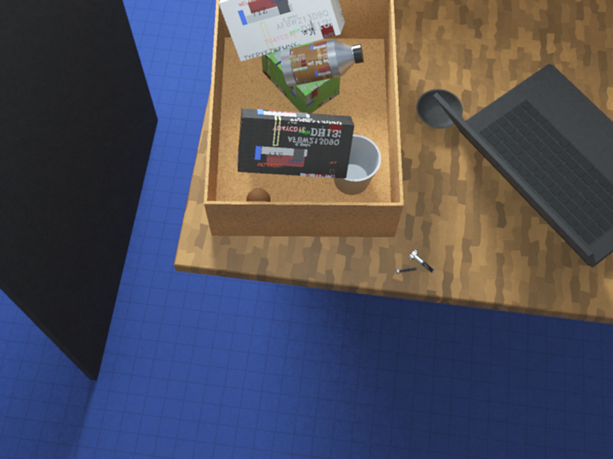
> From the camera's point of view, which is nearer: point (x=207, y=56) or the cup near (x=359, y=166)?
The cup near (x=359, y=166)
> The laptop near (x=552, y=156) or point (x=204, y=47), which one's closer?
The laptop near (x=552, y=156)
> For this image, determine the depth of point (x=362, y=375). Use feet.
7.1 ft
